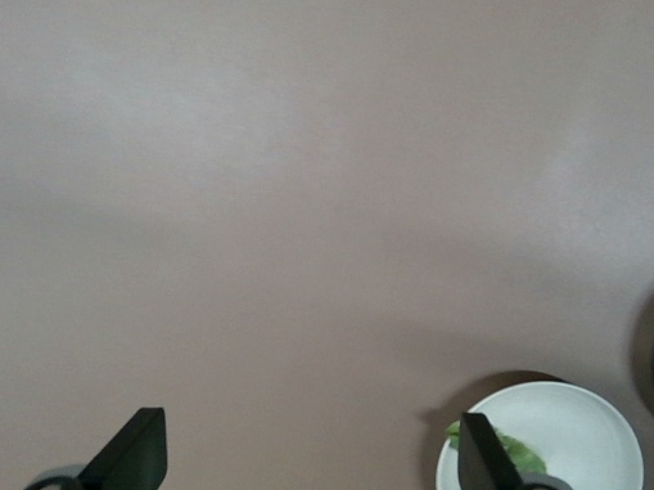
Please tell me the depth of the point at <131, 59> as seen from the camera.

47.3 cm.

How far off is the point at <140, 246> from whoever took this picture?

49.5 cm.

For this image, determine the depth of the point at <537, 417>.

48.0 cm.

Report the depth value at the point at <116, 72>.

47.6 cm.

